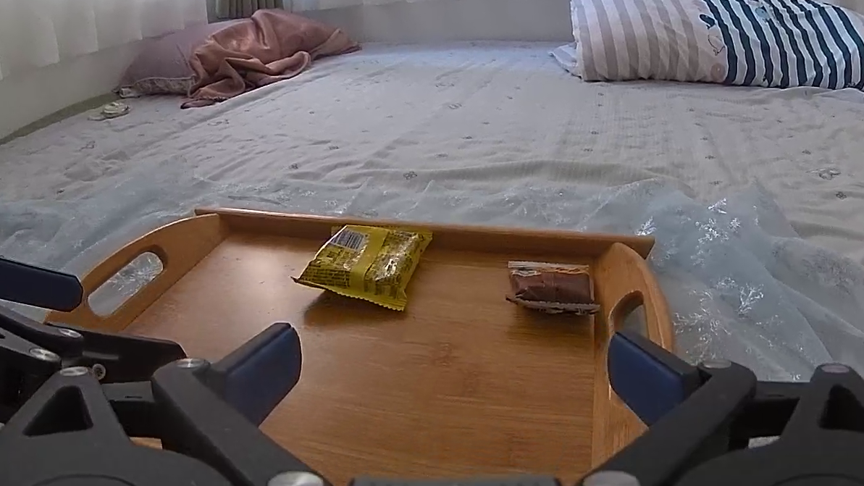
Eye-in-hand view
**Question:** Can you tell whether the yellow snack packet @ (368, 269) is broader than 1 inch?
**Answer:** yes

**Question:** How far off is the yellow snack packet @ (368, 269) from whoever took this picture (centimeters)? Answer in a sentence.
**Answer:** From where the picture was taken, the yellow snack packet @ (368, 269) is about 34.1 centimeters away.

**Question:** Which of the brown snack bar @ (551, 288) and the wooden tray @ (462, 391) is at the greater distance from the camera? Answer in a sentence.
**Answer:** Between the brown snack bar @ (551, 288) and the wooden tray @ (462, 391), the one lying at greater depth is the brown snack bar.

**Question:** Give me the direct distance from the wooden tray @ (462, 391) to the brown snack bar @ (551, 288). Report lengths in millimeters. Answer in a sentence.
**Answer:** Measured point to point, the wooden tray @ (462, 391) and the brown snack bar @ (551, 288) are 86 millimeters apart.

